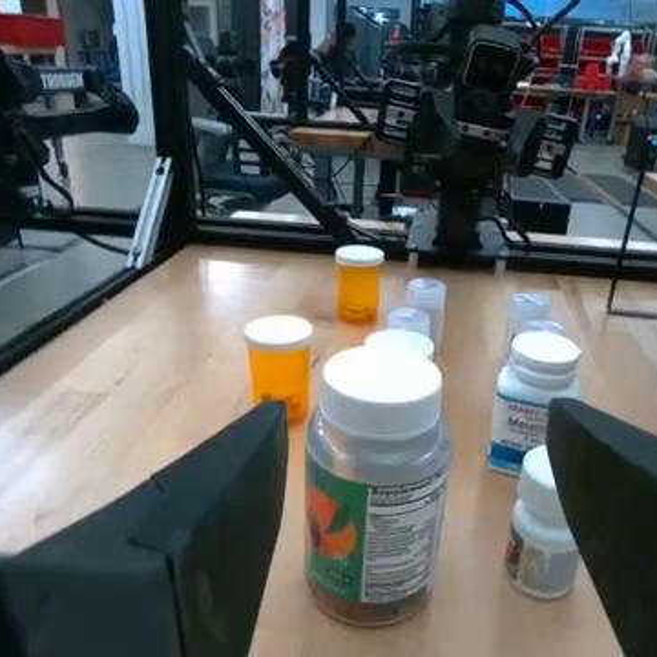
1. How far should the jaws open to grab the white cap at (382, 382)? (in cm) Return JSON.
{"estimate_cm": 4.8}
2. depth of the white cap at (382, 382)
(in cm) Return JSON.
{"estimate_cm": 23.8}
